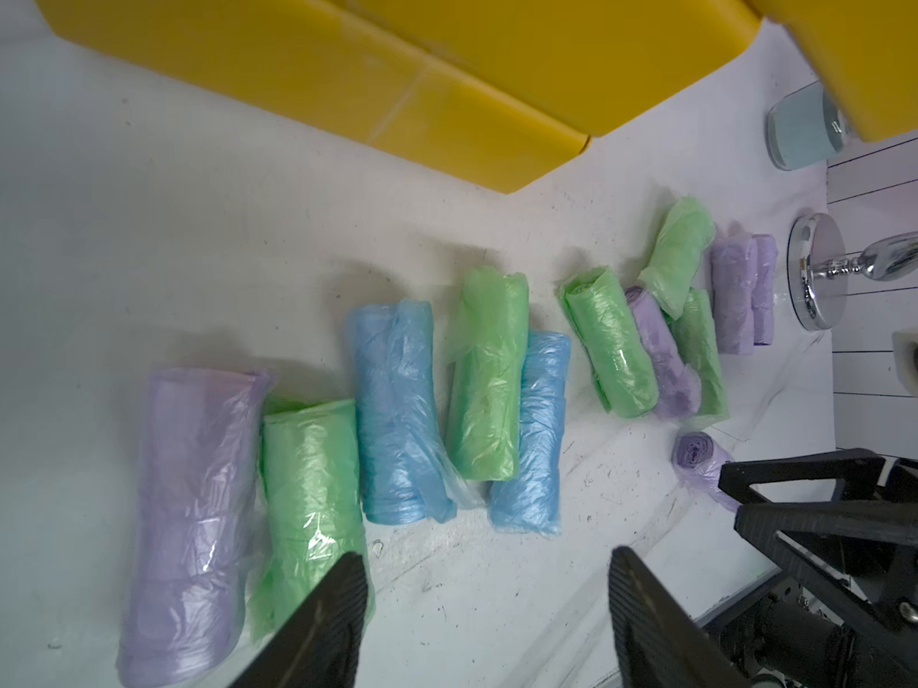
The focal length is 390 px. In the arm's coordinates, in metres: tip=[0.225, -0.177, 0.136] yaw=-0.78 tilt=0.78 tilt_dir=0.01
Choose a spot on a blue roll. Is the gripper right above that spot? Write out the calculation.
Blue roll: at (526, 497)
Going straight down, the gripper lands at: (356, 474)
Offset right in the picture ≈ 0.097 m
Offset up in the picture ≈ -0.025 m
Picture right, in the arm's axes = (cos(yaw), sin(yaw)) = (cos(-0.78), sin(-0.78)) = (0.711, -0.703)
Picture up, in the arm's axes = (-sin(yaw), cos(yaw)) = (0.703, 0.711)
Move = offset right × picture right + offset up × picture up = 0.097 × (0.711, -0.703) + (-0.025) × (0.703, 0.711) = (0.051, -0.086) m
Target = tip + move = (0.225, -0.177) + (0.051, -0.086) = (0.276, -0.263) m
Length of the move = √(0.051² + (-0.086)²) = 0.100 m
Lined up (within 0.02 m)? 0.100 ≥ 0.02, so no
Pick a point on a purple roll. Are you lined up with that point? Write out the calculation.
Purple roll: at (201, 426)
Going straight down, the gripper lands at: (356, 474)
Offset right in the picture ≈ -0.059 m
Offset up in the picture ≈ 0.025 m
Picture right, in the arm's axes = (cos(yaw), sin(yaw)) = (cos(-0.78), sin(-0.78)) = (0.711, -0.703)
Picture up, in the arm's axes = (-sin(yaw), cos(yaw)) = (0.703, 0.711)
Move = offset right × picture right + offset up × picture up = -0.059 × (0.711, -0.703) + 0.025 × (0.703, 0.711) = (-0.024, 0.059) m
Target = tip + move = (0.225, -0.177) + (-0.024, 0.059) = (0.201, -0.118) m
Length of the move = √((-0.024)² + 0.059²) = 0.064 m
Lined up (within 0.02 m)? 0.064 ≥ 0.02, so no
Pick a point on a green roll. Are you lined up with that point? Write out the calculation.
Green roll: at (595, 304)
Going straight down, the gripper lands at: (356, 474)
Offset right in the picture ≈ 0.156 m
Offset up in the picture ≈ 0.084 m
Picture right, in the arm's axes = (cos(yaw), sin(yaw)) = (cos(-0.78), sin(-0.78)) = (0.711, -0.703)
Picture up, in the arm's axes = (-sin(yaw), cos(yaw)) = (0.703, 0.711)
Move = offset right × picture right + offset up × picture up = 0.156 × (0.711, -0.703) + 0.084 × (0.703, 0.711) = (0.170, -0.050) m
Target = tip + move = (0.225, -0.177) + (0.170, -0.050) = (0.395, -0.227) m
Length of the move = √(0.170² + (-0.050)²) = 0.177 m
Lined up (within 0.02 m)? 0.177 ≥ 0.02, so no
